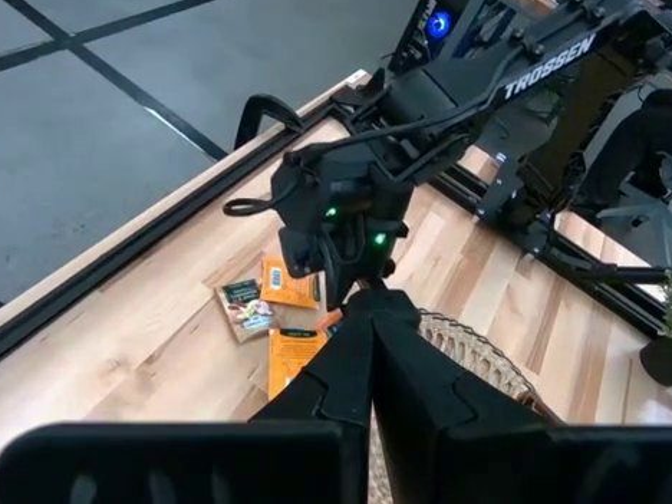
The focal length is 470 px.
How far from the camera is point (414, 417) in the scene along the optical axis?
0.069 m

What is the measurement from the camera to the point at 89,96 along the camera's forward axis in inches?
71.37

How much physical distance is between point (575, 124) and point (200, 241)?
0.487 meters

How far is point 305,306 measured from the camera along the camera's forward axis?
0.565 meters

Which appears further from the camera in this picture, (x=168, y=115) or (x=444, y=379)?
(x=168, y=115)

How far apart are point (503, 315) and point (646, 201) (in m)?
2.547

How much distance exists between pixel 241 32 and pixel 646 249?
95.39 inches

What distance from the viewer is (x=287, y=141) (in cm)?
73.2

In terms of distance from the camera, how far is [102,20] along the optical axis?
2124 mm

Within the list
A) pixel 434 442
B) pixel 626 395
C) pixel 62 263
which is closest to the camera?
pixel 434 442

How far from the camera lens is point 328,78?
2473 mm

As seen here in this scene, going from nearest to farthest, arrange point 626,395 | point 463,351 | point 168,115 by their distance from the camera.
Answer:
point 463,351
point 626,395
point 168,115

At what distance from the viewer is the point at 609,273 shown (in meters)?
0.739

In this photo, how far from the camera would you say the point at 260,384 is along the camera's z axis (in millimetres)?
493

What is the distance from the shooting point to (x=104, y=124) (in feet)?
5.771

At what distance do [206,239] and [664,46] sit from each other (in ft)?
1.680

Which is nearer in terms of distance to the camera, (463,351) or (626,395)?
(463,351)

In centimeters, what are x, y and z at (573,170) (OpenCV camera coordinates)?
(32.8, -11.3, 64.3)

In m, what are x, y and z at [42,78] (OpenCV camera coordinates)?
(-1.147, -0.679, 1.788)

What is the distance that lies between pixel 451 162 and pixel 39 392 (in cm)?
41.5

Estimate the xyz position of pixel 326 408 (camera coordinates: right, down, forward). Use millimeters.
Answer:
(-1, 21, 63)

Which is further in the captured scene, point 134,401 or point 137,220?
point 137,220

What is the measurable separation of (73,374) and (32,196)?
131.1 centimetres
